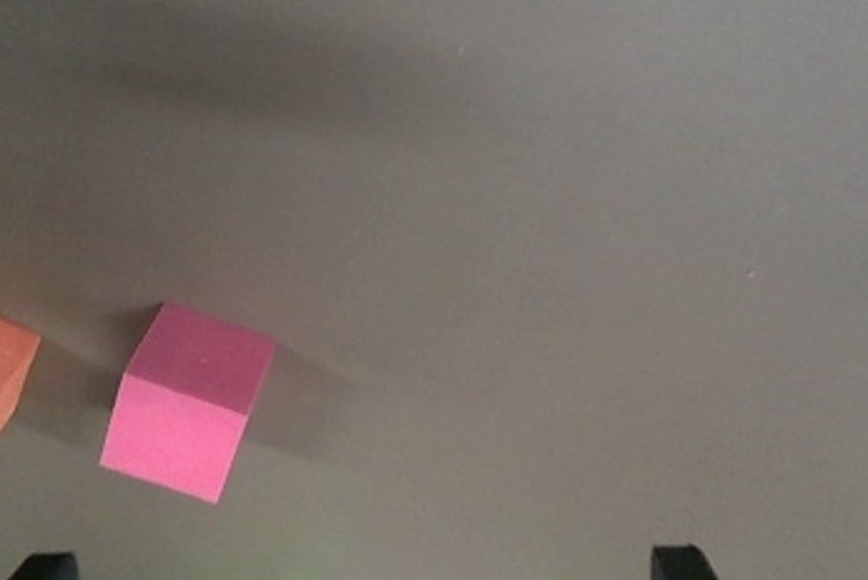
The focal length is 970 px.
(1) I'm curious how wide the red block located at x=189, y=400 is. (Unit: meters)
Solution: The red block located at x=189, y=400: about 0.06 m.
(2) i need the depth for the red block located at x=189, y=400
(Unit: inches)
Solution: About 17 in from the camera.
